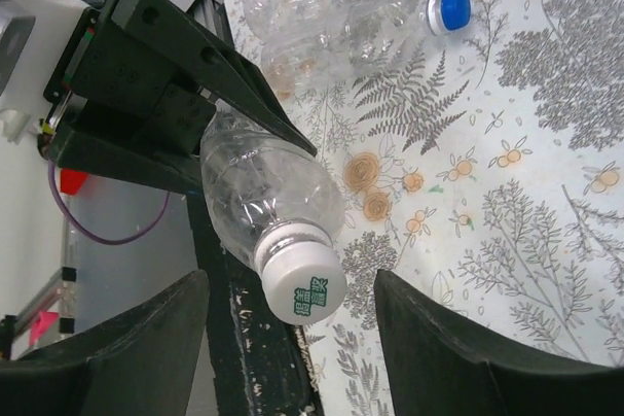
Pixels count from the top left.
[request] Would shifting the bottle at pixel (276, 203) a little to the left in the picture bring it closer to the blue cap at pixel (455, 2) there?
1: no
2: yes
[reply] 1: no
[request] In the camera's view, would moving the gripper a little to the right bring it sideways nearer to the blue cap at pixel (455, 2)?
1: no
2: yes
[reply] 2: yes
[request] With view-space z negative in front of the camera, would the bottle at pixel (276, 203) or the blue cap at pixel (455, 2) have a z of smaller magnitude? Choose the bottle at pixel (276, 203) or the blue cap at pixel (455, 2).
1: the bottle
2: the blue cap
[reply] 1: the bottle
